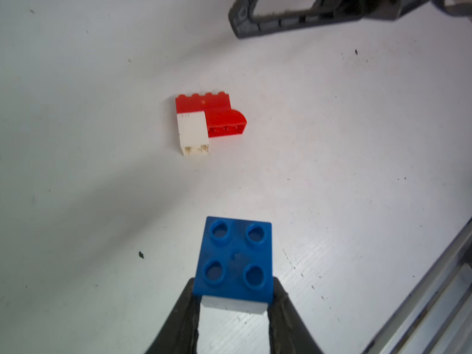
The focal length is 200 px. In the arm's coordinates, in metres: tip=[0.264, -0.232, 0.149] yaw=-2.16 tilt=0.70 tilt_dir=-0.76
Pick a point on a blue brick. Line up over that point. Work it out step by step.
Blue brick: at (235, 260)
Going straight down, the gripper lands at: (234, 286)
Gap right in the picture ≈ -0.002 m
Gap up in the picture ≈ 0.013 m
Picture right, in the arm's axes = (cos(yaw), sin(yaw)) = (cos(-2.16), sin(-2.16)) = (-0.556, -0.831)
Picture up, in the arm's axes = (-sin(yaw), cos(yaw)) = (0.831, -0.556)
Move = gap right × picture right + gap up × picture up = -0.002 × (-0.556, -0.831) + 0.013 × (0.831, -0.556) = (0.012, -0.006) m
Target = tip + move = (0.264, -0.232) + (0.012, -0.006) = (0.276, -0.238) m
Length of the move = √(0.012² + (-0.006)²) = 0.013 m
Already lined up (within 0.02 m)? 0.013 < 0.02, so yes
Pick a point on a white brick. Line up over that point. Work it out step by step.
White brick: at (193, 131)
Going straight down, the gripper lands at: (234, 286)
Gap right in the picture ≈ -0.031 m
Gap up in the picture ≈ 0.121 m
Picture right, in the arm's axes = (cos(yaw), sin(yaw)) = (cos(-2.16), sin(-2.16)) = (-0.556, -0.831)
Picture up, in the arm's axes = (-sin(yaw), cos(yaw)) = (0.831, -0.556)
Move = gap right × picture right + gap up × picture up = -0.031 × (-0.556, -0.831) + 0.121 × (0.831, -0.556) = (0.118, -0.042) m
Target = tip + move = (0.264, -0.232) + (0.118, -0.042) = (0.382, -0.274) m
Length of the move = √(0.118² + (-0.042)²) = 0.125 m
Already lined up (within 0.02 m)? 0.125 ≥ 0.02, so no
